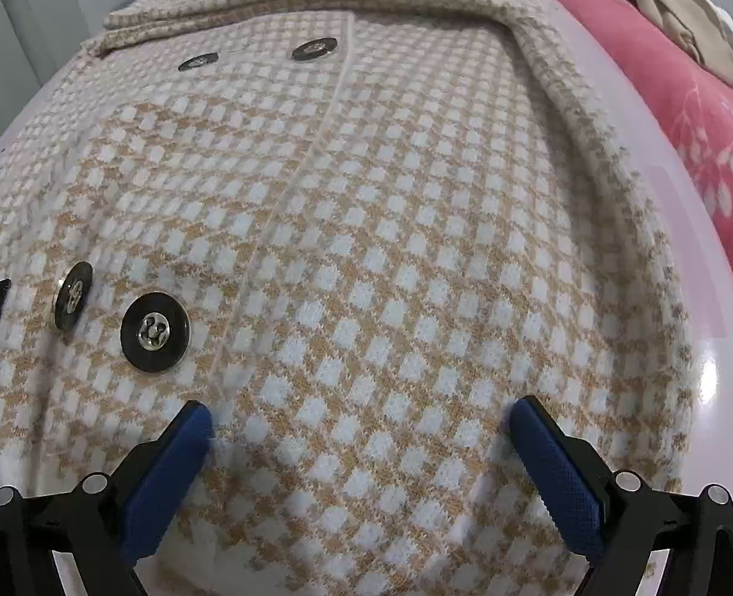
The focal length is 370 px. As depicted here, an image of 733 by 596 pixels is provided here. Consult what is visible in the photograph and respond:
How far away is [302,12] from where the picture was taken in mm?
194

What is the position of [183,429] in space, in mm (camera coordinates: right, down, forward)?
(-45, 32, 78)

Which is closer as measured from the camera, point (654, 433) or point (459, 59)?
point (654, 433)

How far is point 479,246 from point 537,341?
0.115 feet

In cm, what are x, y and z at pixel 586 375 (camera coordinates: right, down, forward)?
(6.8, 2.4, 9.7)

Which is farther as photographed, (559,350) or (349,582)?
(559,350)

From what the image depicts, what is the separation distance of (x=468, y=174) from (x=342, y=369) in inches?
3.31

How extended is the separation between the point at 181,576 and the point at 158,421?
4.7cm

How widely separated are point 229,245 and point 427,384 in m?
0.07

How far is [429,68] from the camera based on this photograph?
16.3 centimetres

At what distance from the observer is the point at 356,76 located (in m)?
0.15

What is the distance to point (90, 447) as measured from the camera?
0.08m

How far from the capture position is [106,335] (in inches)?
3.76

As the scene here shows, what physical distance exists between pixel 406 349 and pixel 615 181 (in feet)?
0.34

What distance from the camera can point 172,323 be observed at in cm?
9.8

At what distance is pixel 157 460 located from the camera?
68mm

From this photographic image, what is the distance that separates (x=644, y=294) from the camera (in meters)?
0.10

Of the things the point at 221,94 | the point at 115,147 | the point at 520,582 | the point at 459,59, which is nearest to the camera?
the point at 520,582

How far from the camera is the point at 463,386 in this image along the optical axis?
0.10m

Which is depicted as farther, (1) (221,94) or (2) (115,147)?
(1) (221,94)

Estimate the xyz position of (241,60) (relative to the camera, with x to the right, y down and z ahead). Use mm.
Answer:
(-65, -125, 156)

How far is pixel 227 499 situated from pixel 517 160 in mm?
153

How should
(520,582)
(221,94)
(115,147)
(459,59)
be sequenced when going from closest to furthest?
1. (520,582)
2. (115,147)
3. (221,94)
4. (459,59)
